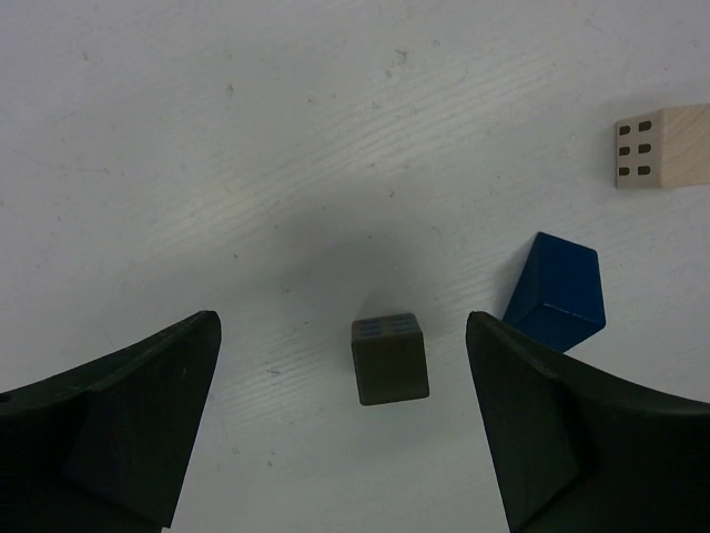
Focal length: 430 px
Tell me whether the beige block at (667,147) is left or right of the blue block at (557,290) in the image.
right
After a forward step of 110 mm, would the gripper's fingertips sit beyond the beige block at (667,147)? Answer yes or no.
yes
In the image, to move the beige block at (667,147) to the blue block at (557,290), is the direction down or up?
down
